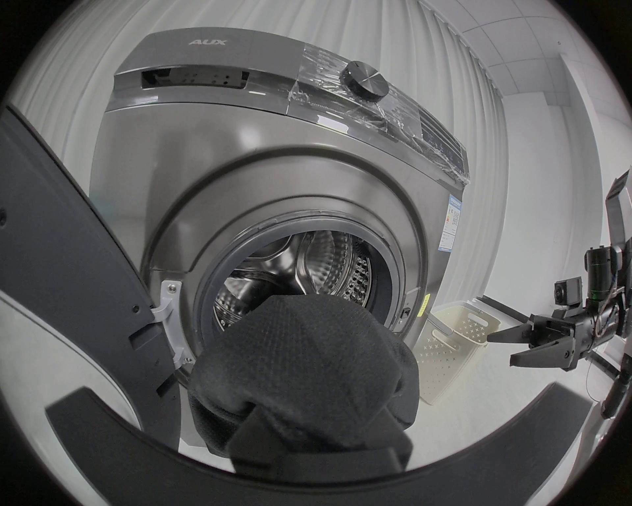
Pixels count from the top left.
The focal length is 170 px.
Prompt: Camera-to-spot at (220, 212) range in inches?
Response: 6.1 inches

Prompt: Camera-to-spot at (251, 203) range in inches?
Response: 6.4 inches

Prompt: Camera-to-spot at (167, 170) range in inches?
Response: 4.6 inches

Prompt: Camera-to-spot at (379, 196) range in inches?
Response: 8.3 inches

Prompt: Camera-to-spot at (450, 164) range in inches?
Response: 8.9 inches

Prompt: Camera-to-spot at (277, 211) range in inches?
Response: 6.9 inches

